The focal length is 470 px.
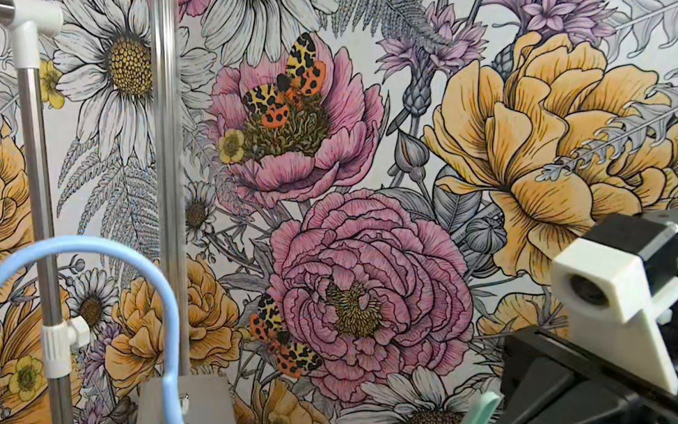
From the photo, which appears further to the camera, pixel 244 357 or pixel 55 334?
pixel 244 357

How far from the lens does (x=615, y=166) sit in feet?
2.25

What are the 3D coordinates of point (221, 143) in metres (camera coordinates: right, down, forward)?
(-0.222, -0.121, 0.849)

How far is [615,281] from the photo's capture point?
0.842 feet

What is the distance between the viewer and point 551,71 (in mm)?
686

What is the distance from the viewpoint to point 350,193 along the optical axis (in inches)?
31.09

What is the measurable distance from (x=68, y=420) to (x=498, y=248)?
0.60m

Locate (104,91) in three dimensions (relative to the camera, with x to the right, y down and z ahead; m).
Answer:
(-0.393, -0.192, 0.723)

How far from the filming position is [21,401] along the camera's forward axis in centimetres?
60.1

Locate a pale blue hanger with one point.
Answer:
(174, 354)

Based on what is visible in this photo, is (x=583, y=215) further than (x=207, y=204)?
No

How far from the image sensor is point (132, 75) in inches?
30.67

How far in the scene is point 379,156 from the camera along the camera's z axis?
2.517 ft

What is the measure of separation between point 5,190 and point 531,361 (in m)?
0.63

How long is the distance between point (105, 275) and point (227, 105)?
0.36 m

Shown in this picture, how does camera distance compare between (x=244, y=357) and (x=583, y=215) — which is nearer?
(x=583, y=215)

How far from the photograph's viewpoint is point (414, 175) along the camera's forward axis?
0.76 meters

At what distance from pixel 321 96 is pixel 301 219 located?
0.20 m
